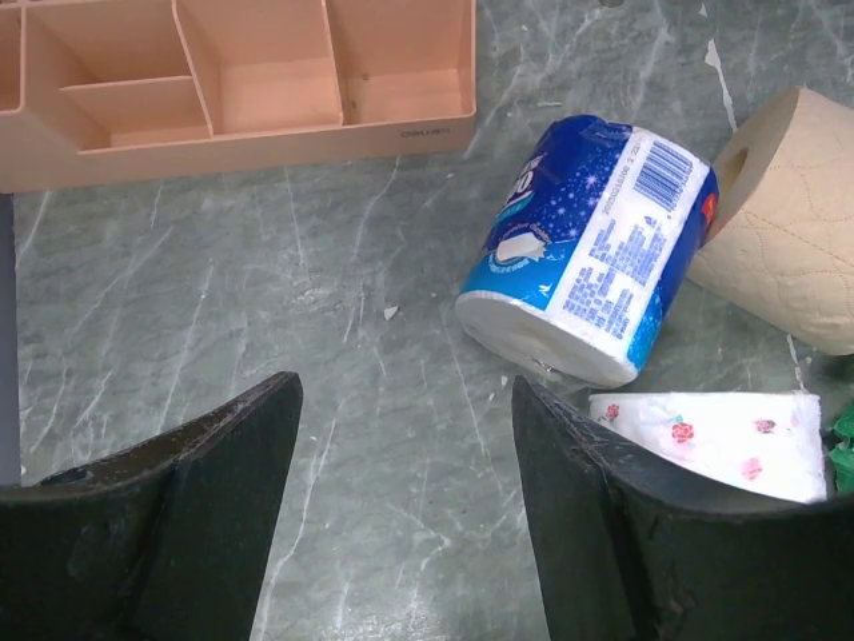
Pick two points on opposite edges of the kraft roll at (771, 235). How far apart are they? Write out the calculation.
True size ≈ 12.7 cm
Edge pixels: (771, 100), (771, 323)
Size in pixels = 323 - 100 = 223 px
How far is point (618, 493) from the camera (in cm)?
6.9
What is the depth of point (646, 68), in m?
0.371
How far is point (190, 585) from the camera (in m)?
0.083
